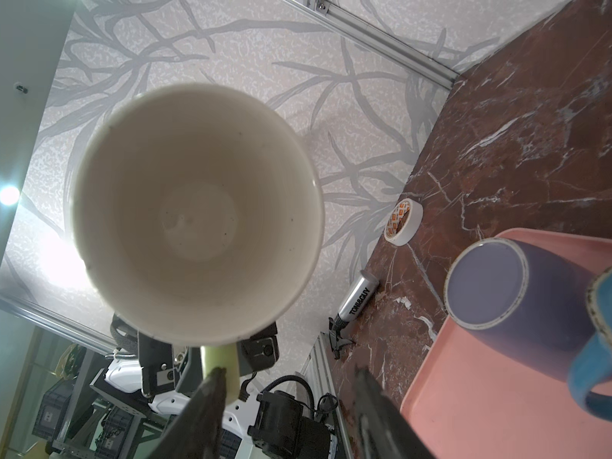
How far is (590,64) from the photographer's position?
0.326 metres

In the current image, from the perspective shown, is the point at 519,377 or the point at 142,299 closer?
the point at 142,299

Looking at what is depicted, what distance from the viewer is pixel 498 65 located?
498 mm

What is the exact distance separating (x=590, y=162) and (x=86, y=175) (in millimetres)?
403

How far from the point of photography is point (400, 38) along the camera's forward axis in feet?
2.142

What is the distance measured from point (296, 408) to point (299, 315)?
336 mm

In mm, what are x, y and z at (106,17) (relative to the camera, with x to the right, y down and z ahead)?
(-511, -510, 625)

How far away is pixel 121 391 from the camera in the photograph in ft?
1.252

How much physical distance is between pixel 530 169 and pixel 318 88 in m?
0.512

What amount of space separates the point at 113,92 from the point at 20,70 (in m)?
1.664

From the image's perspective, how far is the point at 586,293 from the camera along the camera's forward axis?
18.7cm

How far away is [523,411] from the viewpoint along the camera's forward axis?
235 millimetres

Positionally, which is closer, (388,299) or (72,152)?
(388,299)

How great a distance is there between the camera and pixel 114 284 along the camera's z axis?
0.268 ft

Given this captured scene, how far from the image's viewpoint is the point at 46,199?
66.5 cm

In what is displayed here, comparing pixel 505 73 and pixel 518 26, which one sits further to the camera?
pixel 518 26

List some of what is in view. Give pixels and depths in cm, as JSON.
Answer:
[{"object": "handle", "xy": [219, 360], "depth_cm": 10.1}, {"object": "purple upturned mug", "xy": [492, 286], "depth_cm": 21.0}]

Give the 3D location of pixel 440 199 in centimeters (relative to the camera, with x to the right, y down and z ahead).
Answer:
(24.1, -5.0, 49.0)
